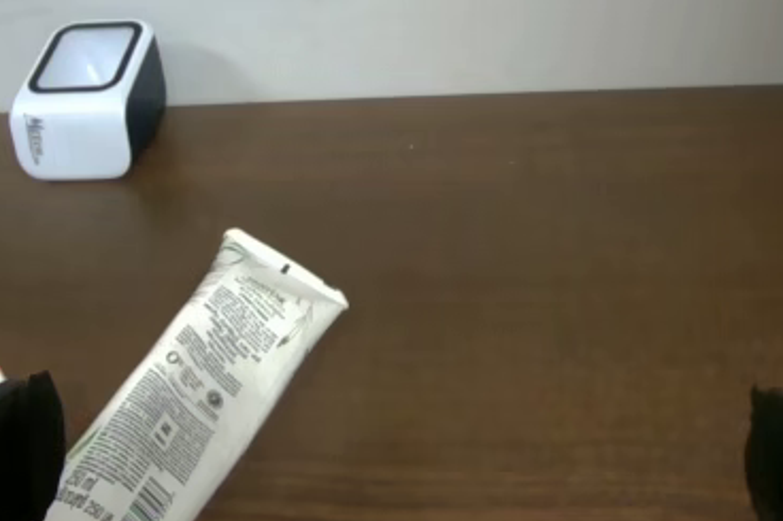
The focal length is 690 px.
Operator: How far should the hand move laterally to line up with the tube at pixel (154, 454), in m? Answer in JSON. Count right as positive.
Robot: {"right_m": -0.087}
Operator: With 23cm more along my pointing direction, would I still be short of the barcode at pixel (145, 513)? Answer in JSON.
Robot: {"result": false}
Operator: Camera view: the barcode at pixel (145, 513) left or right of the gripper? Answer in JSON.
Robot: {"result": "left"}
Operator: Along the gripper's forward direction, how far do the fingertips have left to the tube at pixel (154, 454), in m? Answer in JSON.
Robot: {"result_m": 0.115}
